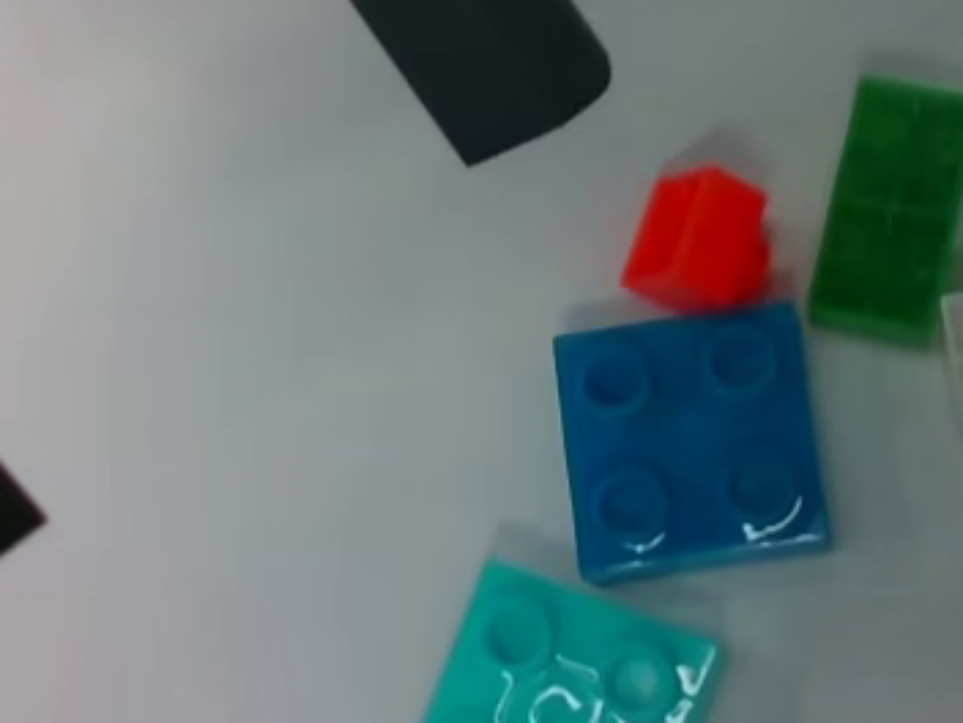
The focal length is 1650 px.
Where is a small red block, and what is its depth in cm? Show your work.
Position in the image: (698, 236)
Opposite edges: (696, 168), (696, 310)
Span in the image = 310 - 168 = 142 px
Actual span ≈ 1.8 cm
Distance from the camera = focal length × actual span / span in the image = 1650 × 1.8 / 142 = 20.9 cm
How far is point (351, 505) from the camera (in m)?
0.21
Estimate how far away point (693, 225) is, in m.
0.21
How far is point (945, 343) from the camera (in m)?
0.21
